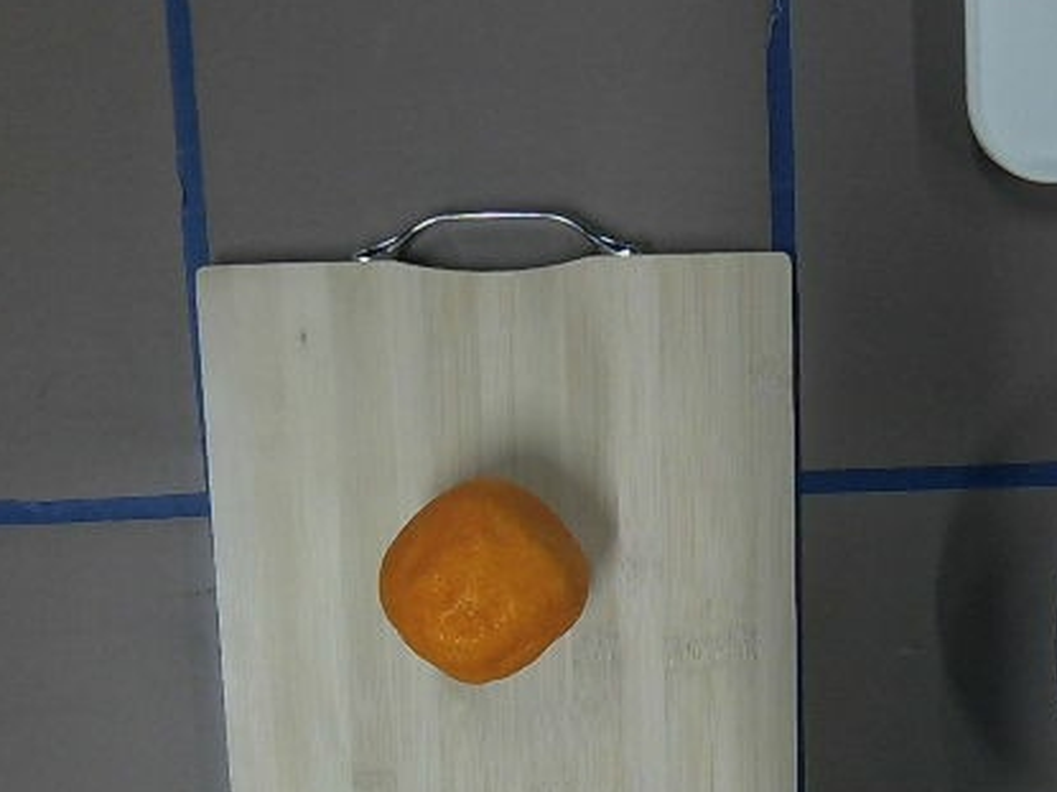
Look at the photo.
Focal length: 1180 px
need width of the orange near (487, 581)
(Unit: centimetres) 7.6 centimetres.
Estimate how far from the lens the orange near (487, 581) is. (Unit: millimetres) 425 millimetres.
